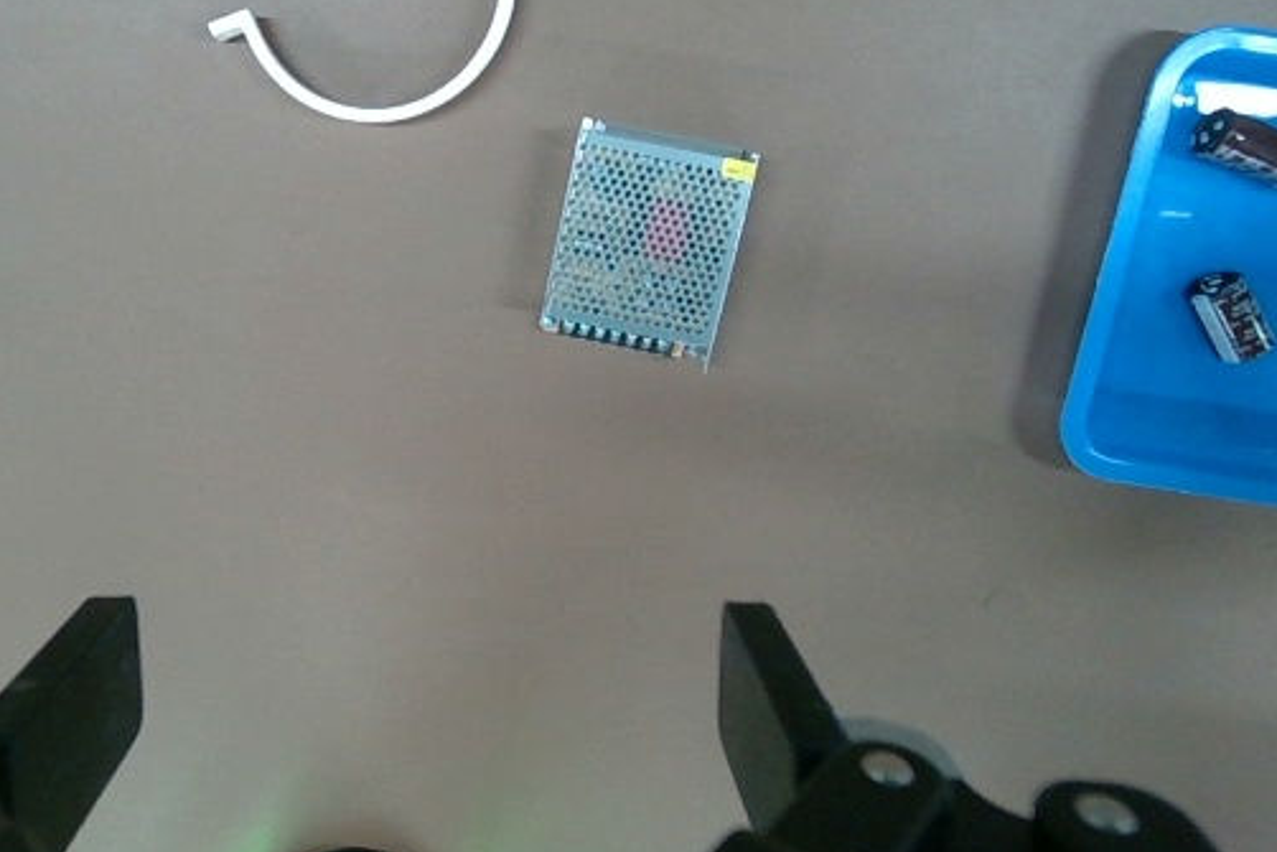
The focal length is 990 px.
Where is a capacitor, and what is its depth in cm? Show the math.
Pixel: (1235, 311)
Edge pixels: (1209, 276), (1251, 360)
Size in pixels = sqrt((1251 - 1209)**2 + (360 - 276)**2) = 94 px
Actual size ~ 5.7 cm
Depth = focal length * actual size / size in pixels = 990 * 5.7 / 94 = 60.0 cm
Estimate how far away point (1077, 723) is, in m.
0.64
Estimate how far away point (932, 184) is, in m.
0.58
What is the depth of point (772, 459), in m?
0.62
